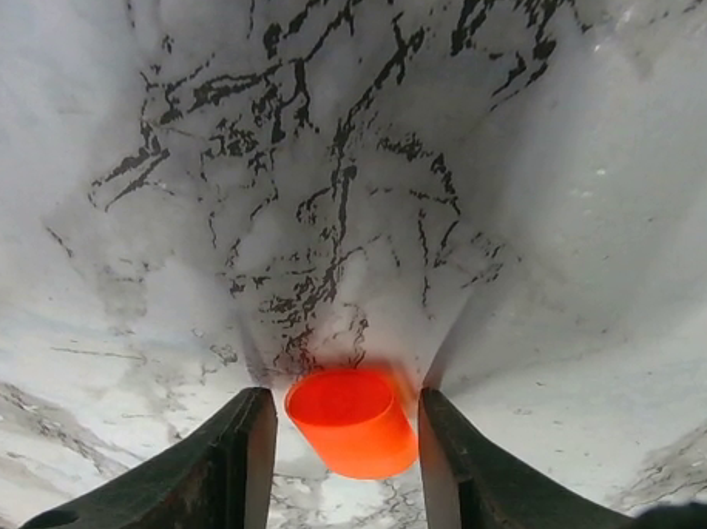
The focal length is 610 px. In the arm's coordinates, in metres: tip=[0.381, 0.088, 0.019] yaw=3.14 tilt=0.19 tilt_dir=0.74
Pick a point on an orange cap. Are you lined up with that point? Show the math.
Orange cap: pixel (348, 411)
Where the gripper would land: (343, 402)
Gap right in the picture ≈ 0.003 m
Gap up in the picture ≈ 0.010 m
Picture right, in the arm's axes = (cos(yaw), sin(yaw)) = (cos(3.14), sin(3.14)) = (-1.000, 0.002)
Picture up, in the arm's axes = (-sin(yaw), cos(yaw)) = (-0.002, -1.000)
Move = gap right × picture right + gap up × picture up = 0.003 × (-1.000, 0.002) + 0.010 × (-0.002, -1.000) = (-0.003, -0.010) m
Goal = tip + move = (0.381, 0.088) + (-0.003, -0.010) = (0.378, 0.078) m
Length of the move = √((-0.003)² + (-0.010)²) = 0.010 m
Lined up (within 0.02 m)? 0.010 < 0.02, so yes
